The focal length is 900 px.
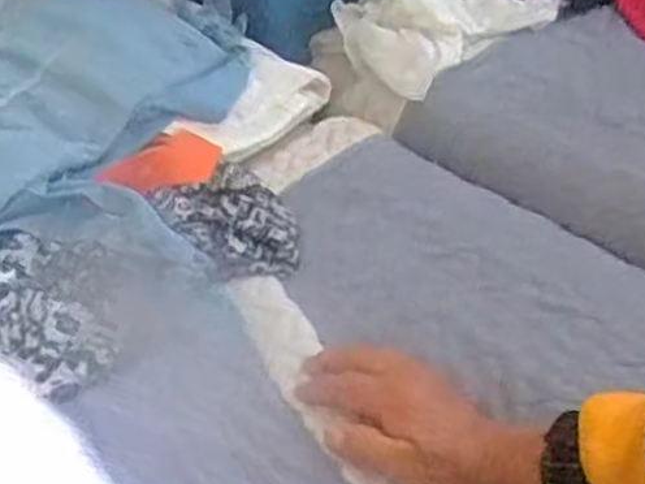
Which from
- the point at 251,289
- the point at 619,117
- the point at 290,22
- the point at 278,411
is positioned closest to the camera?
the point at 278,411

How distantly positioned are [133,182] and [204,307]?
0.475 feet

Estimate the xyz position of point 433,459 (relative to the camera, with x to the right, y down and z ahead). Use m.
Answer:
(0.063, 0.123, 0.500)

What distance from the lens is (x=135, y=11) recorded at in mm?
873

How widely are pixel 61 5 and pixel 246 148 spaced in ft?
0.896

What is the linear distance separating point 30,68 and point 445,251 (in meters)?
0.415

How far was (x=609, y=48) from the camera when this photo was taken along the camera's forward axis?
2.521ft

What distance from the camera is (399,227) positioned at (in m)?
0.679

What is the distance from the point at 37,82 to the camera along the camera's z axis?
0.796 meters

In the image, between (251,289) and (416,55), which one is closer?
(251,289)

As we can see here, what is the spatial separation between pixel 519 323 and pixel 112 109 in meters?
0.382

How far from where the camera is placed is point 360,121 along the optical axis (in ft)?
2.607

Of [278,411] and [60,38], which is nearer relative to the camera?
[278,411]

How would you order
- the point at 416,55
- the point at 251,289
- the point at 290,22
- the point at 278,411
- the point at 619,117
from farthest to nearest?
1. the point at 290,22
2. the point at 416,55
3. the point at 619,117
4. the point at 251,289
5. the point at 278,411

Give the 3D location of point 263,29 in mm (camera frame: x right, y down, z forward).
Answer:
(-59, -213, 915)

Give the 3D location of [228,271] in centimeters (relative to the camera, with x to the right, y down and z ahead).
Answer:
(-6.6, 2.1, 63.7)

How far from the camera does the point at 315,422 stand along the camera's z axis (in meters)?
0.542

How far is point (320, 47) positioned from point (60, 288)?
404 mm

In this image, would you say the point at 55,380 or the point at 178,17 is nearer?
the point at 55,380

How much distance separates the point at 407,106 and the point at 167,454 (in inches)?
15.04

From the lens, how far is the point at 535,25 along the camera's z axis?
0.839 m

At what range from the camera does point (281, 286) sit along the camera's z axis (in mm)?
638

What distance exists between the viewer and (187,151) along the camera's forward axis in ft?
2.377
